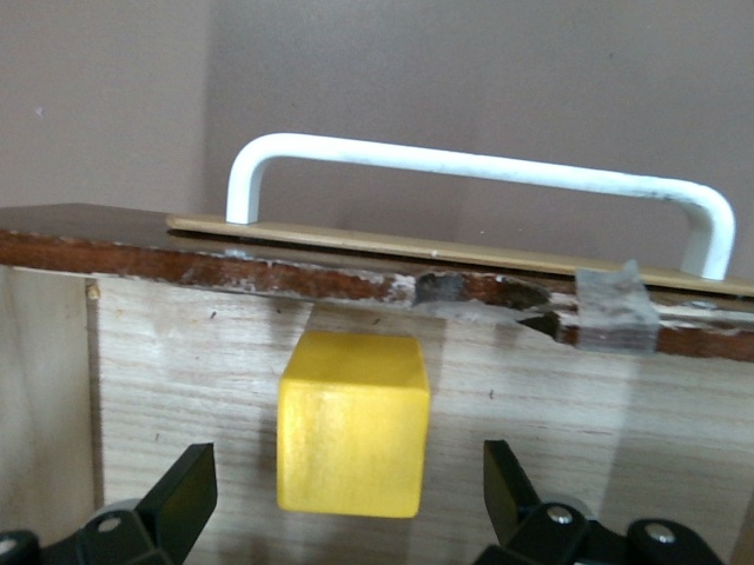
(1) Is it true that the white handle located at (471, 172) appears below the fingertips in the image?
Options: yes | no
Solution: no
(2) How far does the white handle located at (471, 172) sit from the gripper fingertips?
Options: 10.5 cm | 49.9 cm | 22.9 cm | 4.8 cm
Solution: 10.5 cm
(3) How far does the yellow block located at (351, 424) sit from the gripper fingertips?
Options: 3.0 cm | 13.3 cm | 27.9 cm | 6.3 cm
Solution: 3.0 cm
